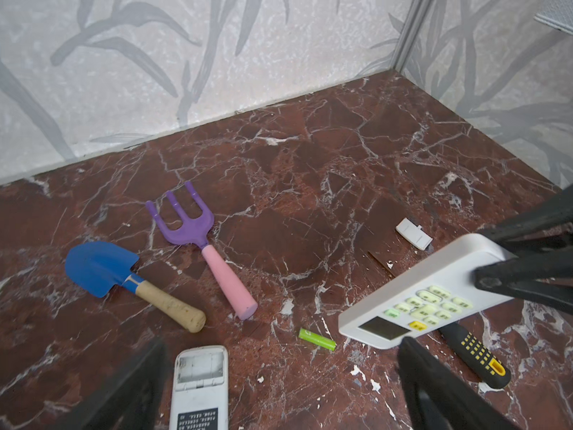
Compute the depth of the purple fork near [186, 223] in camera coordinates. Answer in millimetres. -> 351 mm.
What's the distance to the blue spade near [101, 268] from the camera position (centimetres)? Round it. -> 30 cm.
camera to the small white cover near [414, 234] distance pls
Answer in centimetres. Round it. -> 38 cm.
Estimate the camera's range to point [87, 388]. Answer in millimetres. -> 246 mm.
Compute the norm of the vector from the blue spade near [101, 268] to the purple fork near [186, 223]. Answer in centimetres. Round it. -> 11 cm.
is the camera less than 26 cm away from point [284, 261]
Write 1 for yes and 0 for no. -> 0
